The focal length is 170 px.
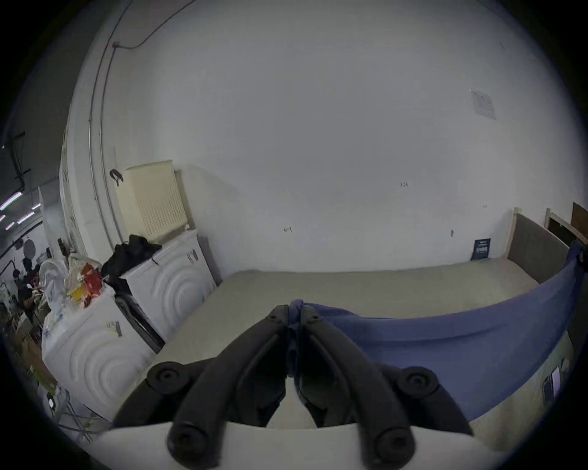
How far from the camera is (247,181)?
0.93m

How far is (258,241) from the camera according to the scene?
1.06 m

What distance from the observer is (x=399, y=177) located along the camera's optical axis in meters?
0.72

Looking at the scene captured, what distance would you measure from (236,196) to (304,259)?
21.99 inches

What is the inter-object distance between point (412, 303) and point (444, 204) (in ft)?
1.83

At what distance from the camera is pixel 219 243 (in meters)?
1.15

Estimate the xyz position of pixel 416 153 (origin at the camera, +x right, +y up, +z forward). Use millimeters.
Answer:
(597, 406, 653)

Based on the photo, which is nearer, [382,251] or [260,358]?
[260,358]

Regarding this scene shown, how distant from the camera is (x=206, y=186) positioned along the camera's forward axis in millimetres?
1004

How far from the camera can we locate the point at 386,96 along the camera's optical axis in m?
0.58

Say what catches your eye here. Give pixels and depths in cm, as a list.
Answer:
- white washing machine [171, 280]: 78.6 cm
- beige bed [381, 285]: 78.1 cm

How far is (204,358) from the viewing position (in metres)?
0.52

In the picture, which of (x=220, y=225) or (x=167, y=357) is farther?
(x=220, y=225)

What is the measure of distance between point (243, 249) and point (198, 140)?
0.78 meters

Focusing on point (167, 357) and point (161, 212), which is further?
point (161, 212)

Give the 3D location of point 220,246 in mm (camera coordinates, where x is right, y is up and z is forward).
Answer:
(-524, -73, 1160)

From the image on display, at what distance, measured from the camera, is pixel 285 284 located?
94.5cm

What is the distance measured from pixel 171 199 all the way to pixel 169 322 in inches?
29.11
